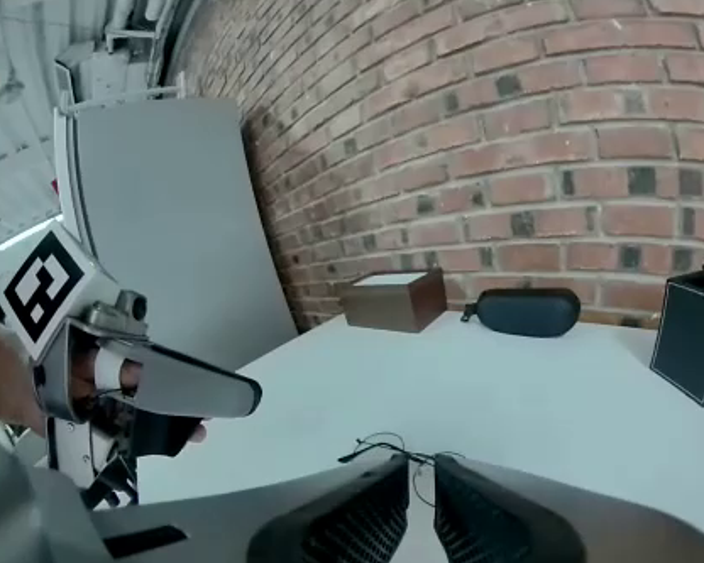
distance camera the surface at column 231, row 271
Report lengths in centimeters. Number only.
80.3
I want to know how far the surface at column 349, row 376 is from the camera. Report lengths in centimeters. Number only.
38.5
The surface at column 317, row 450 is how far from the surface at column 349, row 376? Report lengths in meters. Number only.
0.145
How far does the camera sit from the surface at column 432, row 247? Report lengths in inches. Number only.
20.5
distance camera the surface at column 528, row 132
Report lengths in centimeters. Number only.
32.6
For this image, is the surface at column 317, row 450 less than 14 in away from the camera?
yes
